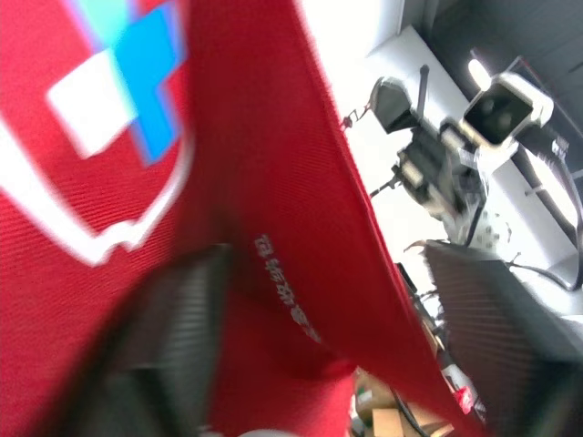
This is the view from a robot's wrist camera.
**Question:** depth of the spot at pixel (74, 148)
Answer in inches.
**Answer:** The camera is 2.8 inches from the spot at pixel (74, 148).

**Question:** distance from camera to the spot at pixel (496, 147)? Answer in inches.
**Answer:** About 10.3 inches from the camera.

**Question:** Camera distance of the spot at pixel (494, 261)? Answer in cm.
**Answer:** 7.8 centimeters.

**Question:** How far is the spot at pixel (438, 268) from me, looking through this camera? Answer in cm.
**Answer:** It's about 9.1 centimeters away.

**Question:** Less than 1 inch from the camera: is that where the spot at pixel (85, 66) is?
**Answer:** no

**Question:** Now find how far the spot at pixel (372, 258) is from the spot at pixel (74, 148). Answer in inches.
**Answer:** Roughly 2.6 inches.

